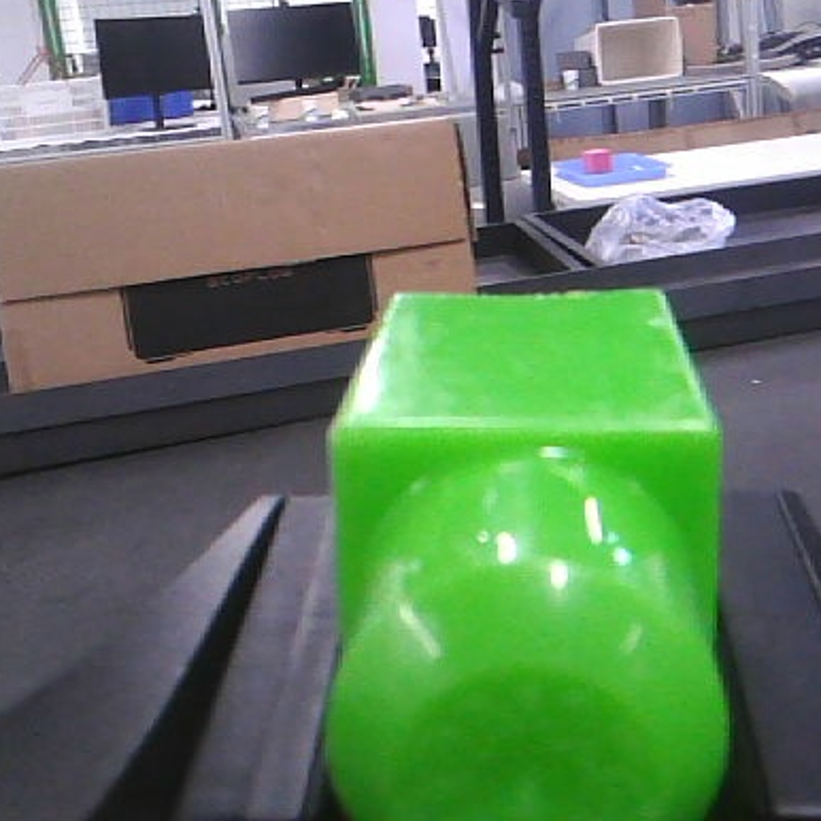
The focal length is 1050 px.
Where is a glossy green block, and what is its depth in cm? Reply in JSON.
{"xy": [524, 417], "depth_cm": 8.8}
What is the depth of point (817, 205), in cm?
215.3
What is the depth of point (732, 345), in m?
1.141
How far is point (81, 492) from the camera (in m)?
0.933
